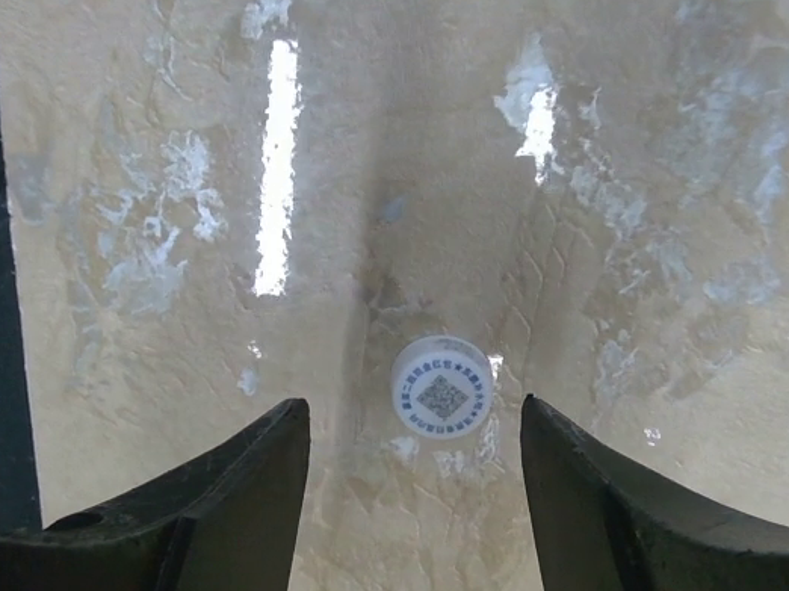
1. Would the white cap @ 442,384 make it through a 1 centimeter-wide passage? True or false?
False
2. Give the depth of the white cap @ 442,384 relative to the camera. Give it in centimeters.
18.3 centimeters
